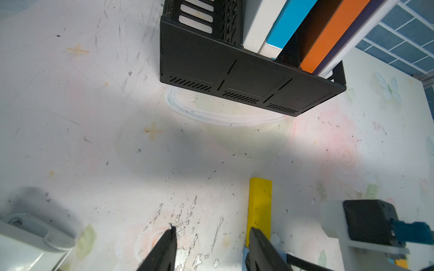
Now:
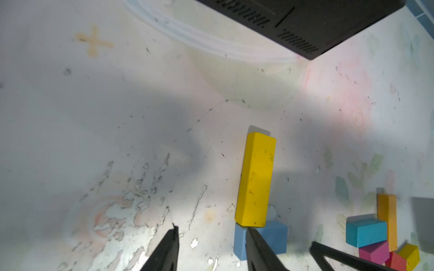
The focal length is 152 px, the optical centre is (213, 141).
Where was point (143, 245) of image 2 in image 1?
[181, 263]
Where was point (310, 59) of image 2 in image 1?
[295, 116]
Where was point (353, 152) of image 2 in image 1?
[345, 184]
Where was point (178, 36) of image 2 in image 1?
[199, 118]
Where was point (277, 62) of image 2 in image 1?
[268, 122]
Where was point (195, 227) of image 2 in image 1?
[216, 250]
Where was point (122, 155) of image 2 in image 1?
[168, 198]
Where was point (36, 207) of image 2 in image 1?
[121, 235]
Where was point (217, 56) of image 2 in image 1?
[225, 126]
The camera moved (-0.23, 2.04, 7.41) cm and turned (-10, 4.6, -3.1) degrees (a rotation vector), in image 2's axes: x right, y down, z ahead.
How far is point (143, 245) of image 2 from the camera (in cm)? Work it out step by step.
Match in image 1: (181, 263)
Lens distortion: small, but non-square pixels can throw off triangulation
Estimated depth ≈ 12.8 cm
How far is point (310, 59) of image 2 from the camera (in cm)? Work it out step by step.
Match in image 1: (295, 116)
Lens distortion: small, but non-square pixels can throw off triangulation
Estimated depth ≈ 21.4 cm
